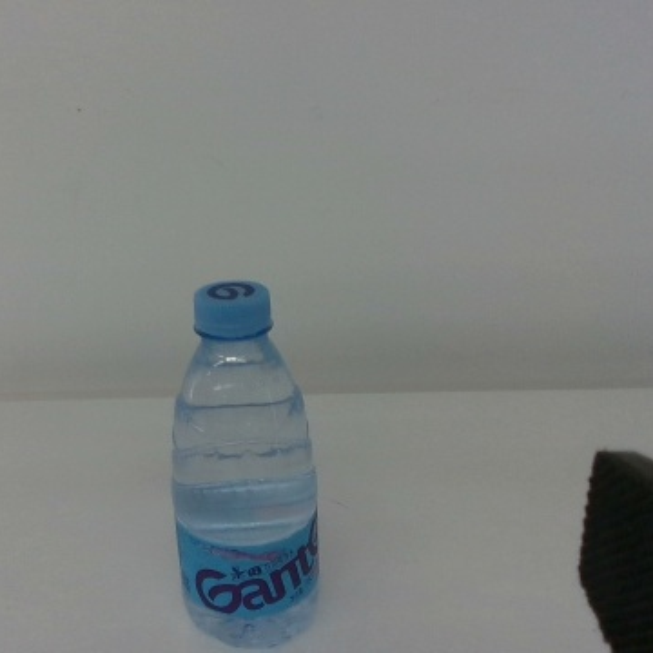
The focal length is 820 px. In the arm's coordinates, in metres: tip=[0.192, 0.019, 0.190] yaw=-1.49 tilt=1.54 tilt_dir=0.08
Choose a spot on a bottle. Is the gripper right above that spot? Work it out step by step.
Bottle: at (243, 468)
Spot straight below the gripper: below the image
Gap right in the image ≈ -0.007 m
Gap up in the image ≈ 0.190 m
Image right, in the arm's axes = (cos(yaw), sin(yaw)) = (cos(-1.49), sin(-1.49)) = (0.081, -0.997)
Image up, in the arm's axes = (-sin(yaw), cos(yaw)) = (0.997, 0.081)
Move = gap right × image right + gap up × image up = -0.007 × (0.081, -0.997) + 0.190 × (0.997, 0.081) = (0.189, 0.022) m
Target = tip + move = (0.192, 0.019) + (0.189, 0.022) = (0.381, 0.041) m
Distance to move = √(0.189² + 0.022²) = 0.190 m
Lined up (within 0.02 m)? 0.190 ≥ 0.02, so no
